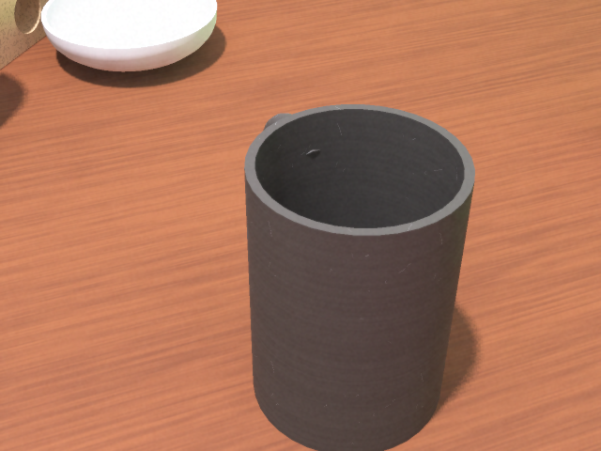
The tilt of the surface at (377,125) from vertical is 0 deg.
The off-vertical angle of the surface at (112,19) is 60 deg.
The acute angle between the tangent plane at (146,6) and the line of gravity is 50 deg.
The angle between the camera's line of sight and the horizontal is 39 deg.
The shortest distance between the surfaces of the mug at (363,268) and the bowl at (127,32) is 15.5 centimeters.
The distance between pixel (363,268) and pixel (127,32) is 33.3 centimeters.
